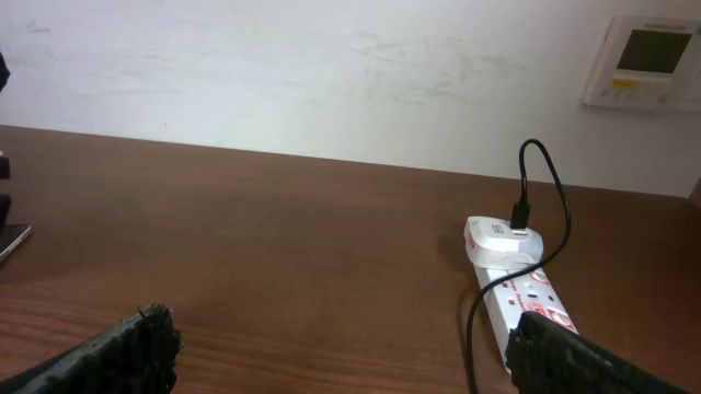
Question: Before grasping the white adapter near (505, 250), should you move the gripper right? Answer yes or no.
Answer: yes

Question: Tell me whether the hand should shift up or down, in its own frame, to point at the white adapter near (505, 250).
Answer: down

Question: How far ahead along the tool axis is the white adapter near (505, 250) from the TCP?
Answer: 8.7 in

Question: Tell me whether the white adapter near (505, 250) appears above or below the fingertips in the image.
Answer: above

